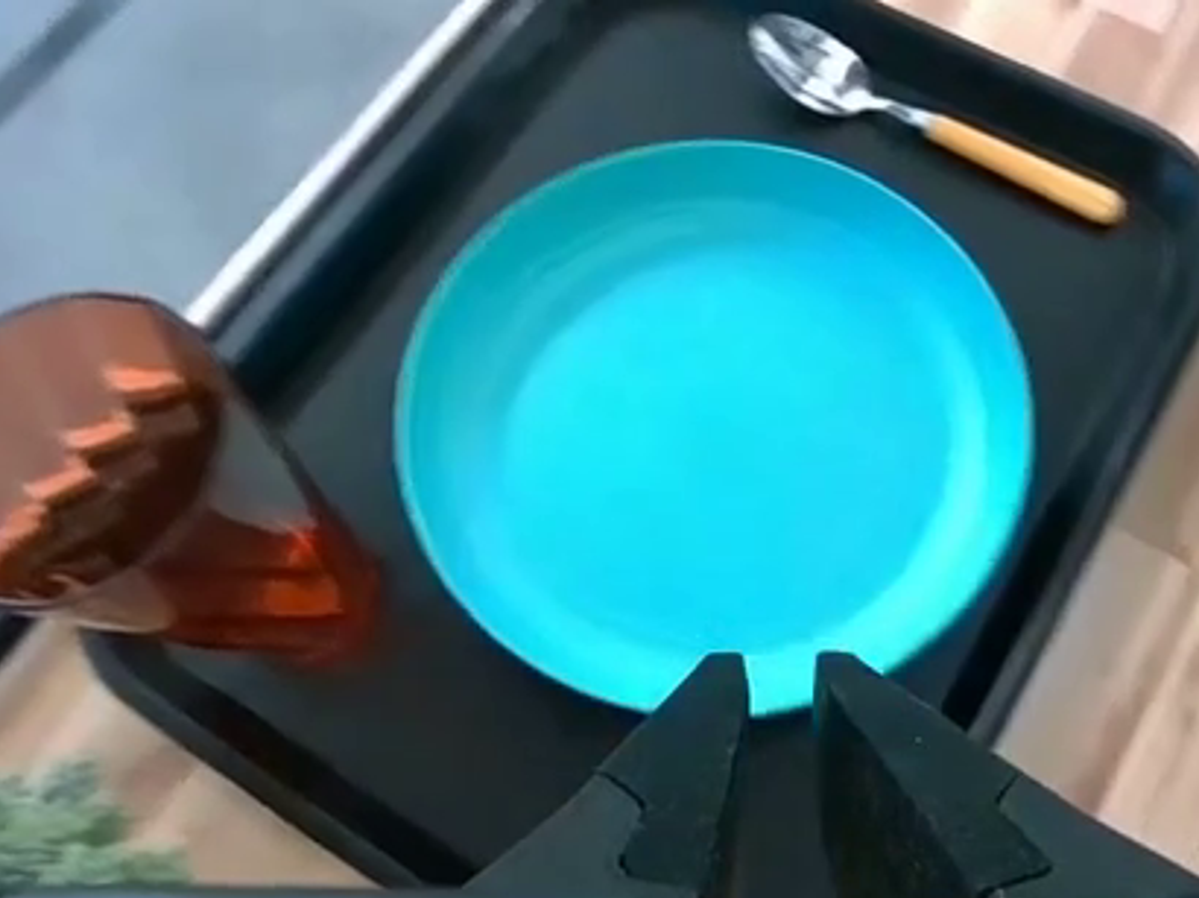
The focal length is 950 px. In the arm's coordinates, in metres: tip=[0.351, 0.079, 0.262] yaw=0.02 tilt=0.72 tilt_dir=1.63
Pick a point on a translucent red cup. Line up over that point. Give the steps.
Translucent red cup: at (106, 501)
Spot straight below the gripper: (755, 845)
Error right in the picture ≈ -0.207 m
Error up in the picture ≈ 0.098 m
Picture right, in the arm's axes = (cos(yaw), sin(yaw)) = (cos(0.02), sin(0.02)) = (1.000, 0.020)
Picture up, in the arm's axes = (-sin(yaw), cos(yaw)) = (-0.020, 1.000)
Move = error right × picture right + error up × picture up = -0.207 × (1.000, 0.020) + 0.098 × (-0.020, 1.000) = (-0.209, 0.094) m
Target = tip + move = (0.351, 0.079) + (-0.209, 0.094) = (0.142, 0.173) m
Length of the move = √((-0.209)² + 0.094²) = 0.229 m
Lined up already (within 0.02 m)? 0.229 ≥ 0.02, so no
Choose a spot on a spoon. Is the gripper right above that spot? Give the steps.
Spoon: at (808, 62)
Spot straight below the gripper: (755, 845)
Error right in the picture ≈ 0.033 m
Error up in the picture ≈ 0.360 m
Picture right, in the arm's axes = (cos(yaw), sin(yaw)) = (cos(0.02), sin(0.02)) = (1.000, 0.020)
Picture up, in the arm's axes = (-sin(yaw), cos(yaw)) = (-0.020, 1.000)
Move = error right × picture right + error up × picture up = 0.033 × (1.000, 0.020) + 0.360 × (-0.020, 1.000) = (0.026, 0.361) m
Target = tip + move = (0.351, 0.079) + (0.026, 0.361) = (0.377, 0.440) m
Length of the move = √(0.026² + 0.361²) = 0.362 m
Lined up (within 0.02 m)? 0.362 ≥ 0.02, so no
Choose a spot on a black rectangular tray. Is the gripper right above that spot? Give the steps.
Black rectangular tray: at (413, 756)
Spot straight below the gripper: (755, 845)
Error right in the picture ≈ -0.133 m
Error up in the picture ≈ 0.034 m
Picture right, in the arm's axes = (cos(yaw), sin(yaw)) = (cos(0.02), sin(0.02)) = (1.000, 0.020)
Picture up, in the arm's axes = (-sin(yaw), cos(yaw)) = (-0.020, 1.000)
Move = error right × picture right + error up × picture up = -0.133 × (1.000, 0.020) + 0.034 × (-0.020, 1.000) = (-0.134, 0.031) m
Target = tip + move = (0.351, 0.079) + (-0.134, 0.031) = (0.217, 0.110) m
Length of the move = √((-0.134)² + 0.031²) = 0.138 m
Lined up (within 0.02 m)? 0.138 ≥ 0.02, so no
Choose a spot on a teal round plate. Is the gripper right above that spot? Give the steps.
Teal round plate: at (717, 410)
Spot straight below the gripper: (755, 845)
Error right in the picture ≈ -0.012 m
Error up in the picture ≈ 0.180 m
Picture right, in the arm's axes = (cos(yaw), sin(yaw)) = (cos(0.02), sin(0.02)) = (1.000, 0.020)
Picture up, in the arm's axes = (-sin(yaw), cos(yaw)) = (-0.020, 1.000)
Move = error right × picture right + error up × picture up = -0.012 × (1.000, 0.020) + 0.180 × (-0.020, 1.000) = (-0.016, 0.180) m
Target = tip + move = (0.351, 0.079) + (-0.016, 0.180) = (0.335, 0.259) m
Length of the move = √((-0.016)² + 0.180²) = 0.181 m
Lined up (within 0.02 m)? 0.181 ≥ 0.02, so no
